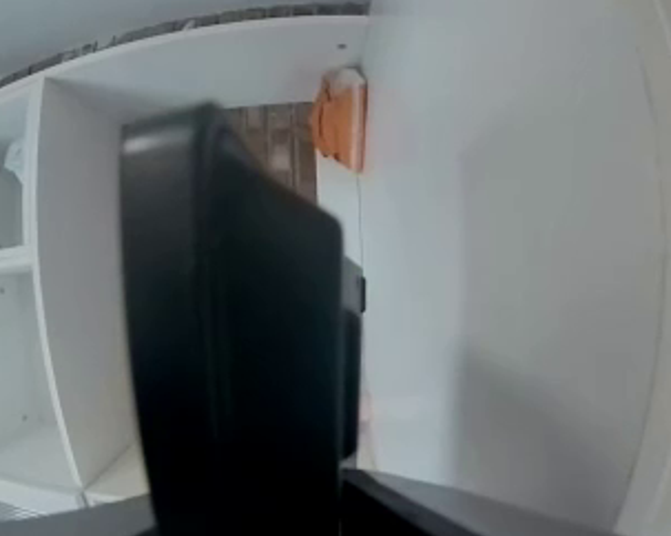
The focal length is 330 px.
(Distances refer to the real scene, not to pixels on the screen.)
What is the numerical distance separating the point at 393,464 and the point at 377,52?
546 mm

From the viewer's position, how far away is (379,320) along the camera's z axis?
492 mm

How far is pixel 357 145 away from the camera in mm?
540

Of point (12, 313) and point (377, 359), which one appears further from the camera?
point (12, 313)

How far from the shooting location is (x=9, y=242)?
24.06 inches

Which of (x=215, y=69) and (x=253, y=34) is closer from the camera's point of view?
(x=253, y=34)

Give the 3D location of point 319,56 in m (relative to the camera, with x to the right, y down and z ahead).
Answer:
(-0.022, -0.346, 0.504)

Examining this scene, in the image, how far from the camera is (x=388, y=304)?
430mm

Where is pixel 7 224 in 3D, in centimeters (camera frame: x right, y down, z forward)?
(-79.2, -12.8, 60.7)

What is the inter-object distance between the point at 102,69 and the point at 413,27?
47.9cm

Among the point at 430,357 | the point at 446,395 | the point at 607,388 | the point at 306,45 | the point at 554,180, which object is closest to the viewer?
the point at 607,388

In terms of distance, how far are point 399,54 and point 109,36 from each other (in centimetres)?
90.3

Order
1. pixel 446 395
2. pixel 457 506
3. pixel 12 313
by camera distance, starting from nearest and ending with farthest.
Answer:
pixel 457 506 < pixel 446 395 < pixel 12 313

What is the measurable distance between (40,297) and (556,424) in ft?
2.016

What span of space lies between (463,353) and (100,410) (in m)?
0.638

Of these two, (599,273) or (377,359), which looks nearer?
(599,273)

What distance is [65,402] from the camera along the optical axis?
0.420m

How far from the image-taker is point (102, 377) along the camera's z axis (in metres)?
0.532

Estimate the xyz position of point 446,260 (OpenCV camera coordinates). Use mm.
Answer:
(82, -7, 244)

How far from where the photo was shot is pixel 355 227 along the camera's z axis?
65.4 cm

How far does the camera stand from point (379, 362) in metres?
0.496

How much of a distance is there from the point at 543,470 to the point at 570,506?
0.021 metres

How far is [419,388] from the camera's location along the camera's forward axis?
30.3cm
